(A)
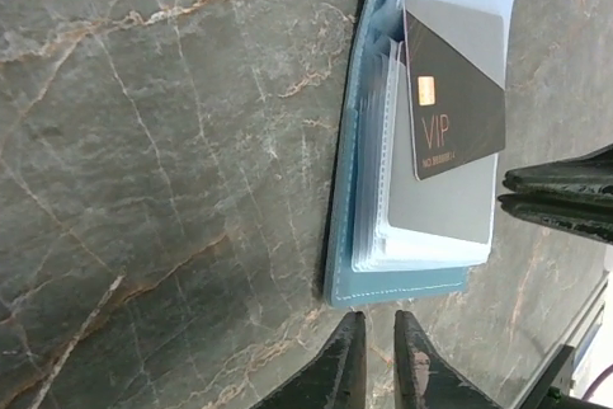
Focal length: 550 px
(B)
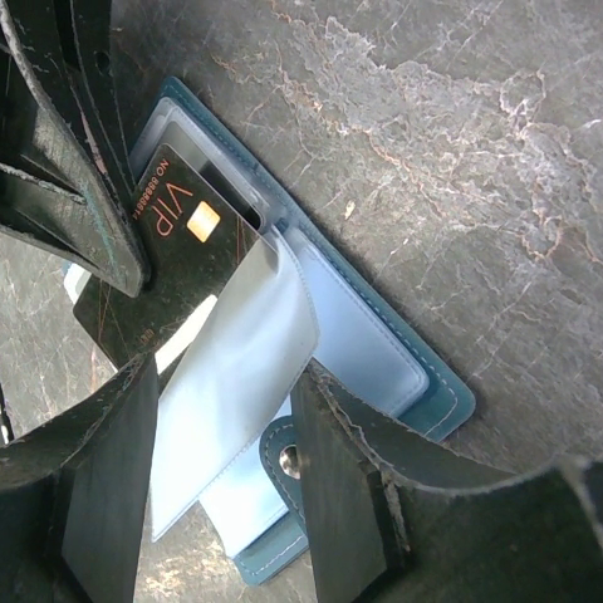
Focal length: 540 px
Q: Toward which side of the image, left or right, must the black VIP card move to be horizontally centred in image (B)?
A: Right.
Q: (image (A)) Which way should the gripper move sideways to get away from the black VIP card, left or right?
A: Left.
